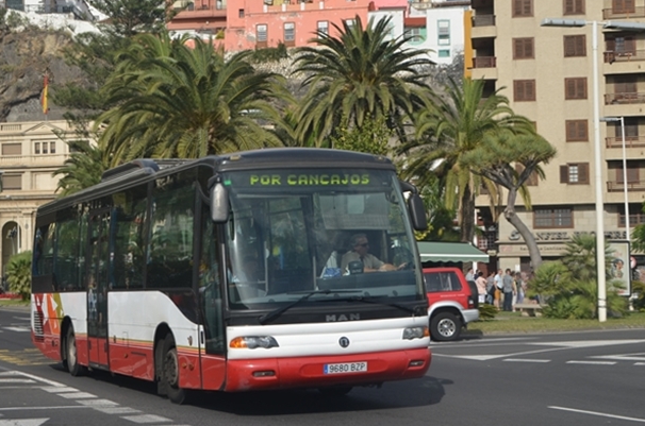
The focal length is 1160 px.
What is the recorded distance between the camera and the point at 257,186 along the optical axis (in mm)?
13593

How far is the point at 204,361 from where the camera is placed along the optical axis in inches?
536

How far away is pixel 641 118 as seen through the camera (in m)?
69.9

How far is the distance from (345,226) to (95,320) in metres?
6.46

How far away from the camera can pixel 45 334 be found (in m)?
22.0

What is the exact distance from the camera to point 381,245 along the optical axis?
1357 centimetres

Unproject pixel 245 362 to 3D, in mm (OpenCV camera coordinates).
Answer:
(-854, 1659, 12870)

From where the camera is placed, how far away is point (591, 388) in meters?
16.8

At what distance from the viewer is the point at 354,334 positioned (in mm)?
13156

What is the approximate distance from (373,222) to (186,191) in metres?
2.53

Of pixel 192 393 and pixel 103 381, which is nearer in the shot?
pixel 192 393

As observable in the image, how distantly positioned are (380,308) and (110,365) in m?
5.99

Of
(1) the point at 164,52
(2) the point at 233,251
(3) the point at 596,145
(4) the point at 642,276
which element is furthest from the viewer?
(4) the point at 642,276

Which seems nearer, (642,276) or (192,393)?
(192,393)

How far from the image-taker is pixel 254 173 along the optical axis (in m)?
13.7

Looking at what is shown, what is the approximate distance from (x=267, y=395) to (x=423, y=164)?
34.9 m

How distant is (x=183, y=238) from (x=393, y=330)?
2.98m

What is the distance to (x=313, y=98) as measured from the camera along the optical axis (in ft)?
153

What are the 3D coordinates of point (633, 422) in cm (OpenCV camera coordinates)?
(334, 225, 1274)

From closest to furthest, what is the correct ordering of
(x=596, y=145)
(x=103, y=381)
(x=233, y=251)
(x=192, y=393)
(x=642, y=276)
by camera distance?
1. (x=233, y=251)
2. (x=192, y=393)
3. (x=103, y=381)
4. (x=596, y=145)
5. (x=642, y=276)

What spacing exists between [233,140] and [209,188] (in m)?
24.5

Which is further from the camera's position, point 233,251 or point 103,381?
point 103,381

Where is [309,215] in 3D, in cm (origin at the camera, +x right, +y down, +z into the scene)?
(-15, 2, 1346)
